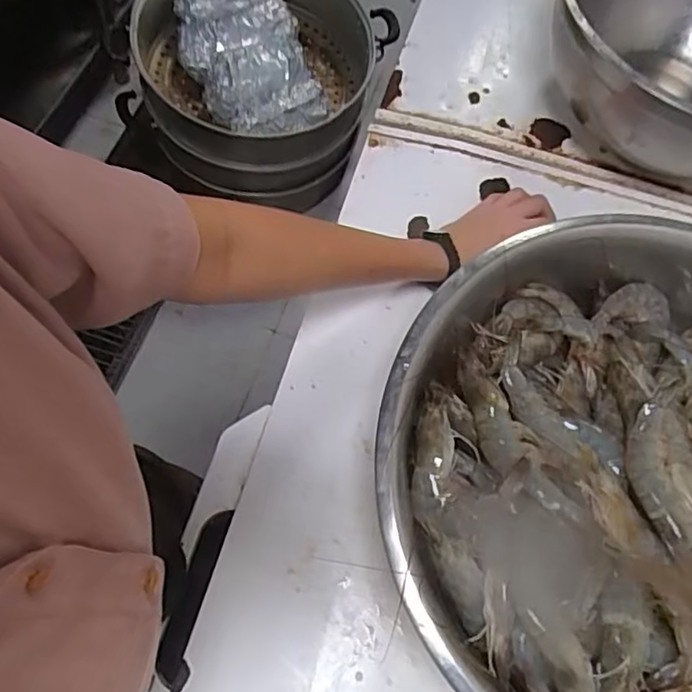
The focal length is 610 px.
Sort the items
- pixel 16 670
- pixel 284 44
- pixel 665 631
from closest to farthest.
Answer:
pixel 16 670
pixel 665 631
pixel 284 44

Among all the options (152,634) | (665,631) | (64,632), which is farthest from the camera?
(665,631)

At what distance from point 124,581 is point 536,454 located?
257mm

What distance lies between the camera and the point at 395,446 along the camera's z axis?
37.9 centimetres

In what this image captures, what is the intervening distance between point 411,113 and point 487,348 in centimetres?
34.3

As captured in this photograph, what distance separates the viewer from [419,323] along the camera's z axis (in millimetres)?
405

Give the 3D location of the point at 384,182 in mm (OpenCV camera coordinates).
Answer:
(40, -168, 628)

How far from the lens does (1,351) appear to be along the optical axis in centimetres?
24.8

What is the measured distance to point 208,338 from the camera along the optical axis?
4.901 feet

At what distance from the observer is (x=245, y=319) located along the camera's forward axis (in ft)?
5.075

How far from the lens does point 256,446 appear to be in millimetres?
521

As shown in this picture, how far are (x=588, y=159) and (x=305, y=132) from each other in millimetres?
818

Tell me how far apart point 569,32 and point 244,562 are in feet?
1.852

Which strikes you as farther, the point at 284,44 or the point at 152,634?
the point at 284,44

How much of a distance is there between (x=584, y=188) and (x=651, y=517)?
0.380m

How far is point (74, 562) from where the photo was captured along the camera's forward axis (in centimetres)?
27.5

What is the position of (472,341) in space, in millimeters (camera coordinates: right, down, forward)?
(95, -3, 458)

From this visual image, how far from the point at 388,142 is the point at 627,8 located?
32.4 centimetres

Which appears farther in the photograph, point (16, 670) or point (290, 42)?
point (290, 42)

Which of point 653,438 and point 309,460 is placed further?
point 309,460

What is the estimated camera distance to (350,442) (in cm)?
51.2

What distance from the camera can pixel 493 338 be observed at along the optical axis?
0.449 meters

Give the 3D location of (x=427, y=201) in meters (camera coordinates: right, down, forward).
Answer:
(0.084, -0.148, 0.624)
